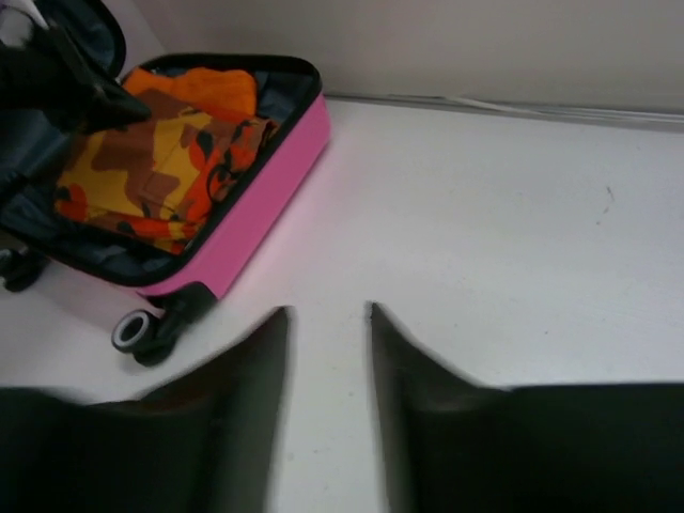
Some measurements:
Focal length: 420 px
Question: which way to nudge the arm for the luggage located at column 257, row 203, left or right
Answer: Left.

